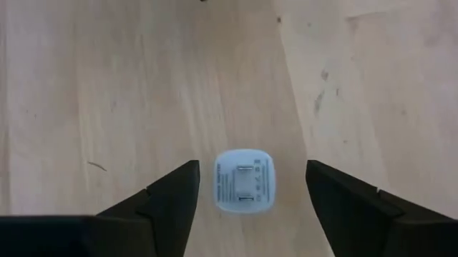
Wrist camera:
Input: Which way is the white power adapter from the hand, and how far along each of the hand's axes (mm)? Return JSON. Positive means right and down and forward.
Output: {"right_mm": -4, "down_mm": 6, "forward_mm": -2}
